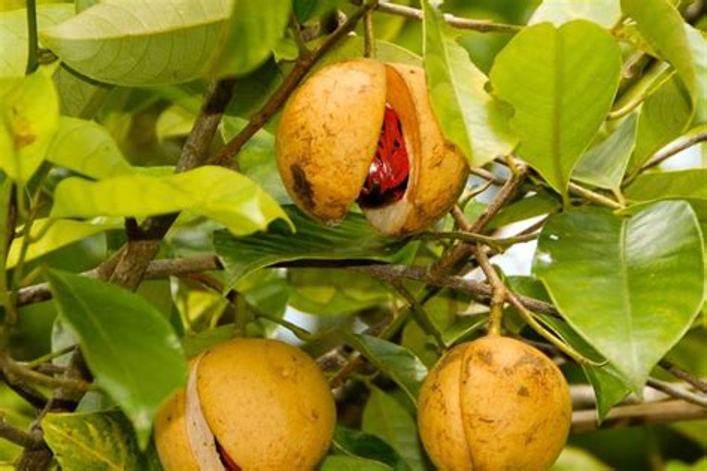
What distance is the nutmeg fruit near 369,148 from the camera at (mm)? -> Around 778 millimetres
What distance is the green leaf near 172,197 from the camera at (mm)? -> Around 718 millimetres
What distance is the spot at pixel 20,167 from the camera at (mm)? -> Around 740 millimetres
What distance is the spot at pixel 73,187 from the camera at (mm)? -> Around 738 millimetres
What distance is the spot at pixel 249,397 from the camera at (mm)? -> Around 798 millimetres
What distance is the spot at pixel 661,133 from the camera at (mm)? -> Around 906 millimetres
